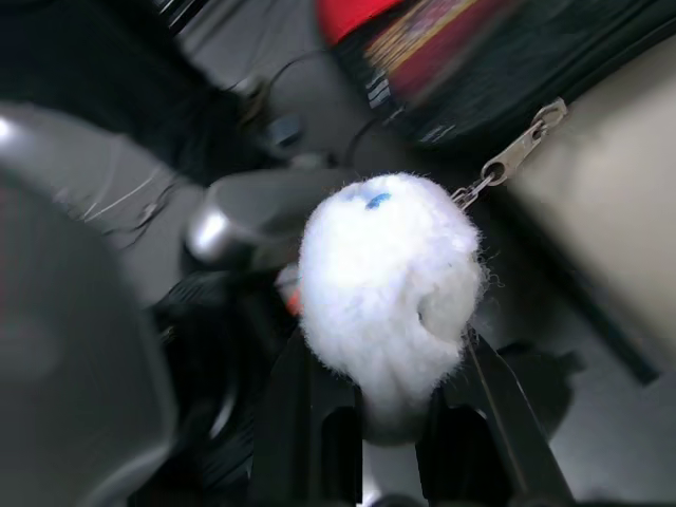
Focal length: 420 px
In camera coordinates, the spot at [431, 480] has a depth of 71 millimetres.
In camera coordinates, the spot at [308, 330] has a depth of 67 millimetres.
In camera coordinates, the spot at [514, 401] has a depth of 63 millimetres.
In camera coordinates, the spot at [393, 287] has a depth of 59 millimetres.
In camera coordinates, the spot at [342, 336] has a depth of 61 millimetres.
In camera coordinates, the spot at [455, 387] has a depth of 63 millimetres.
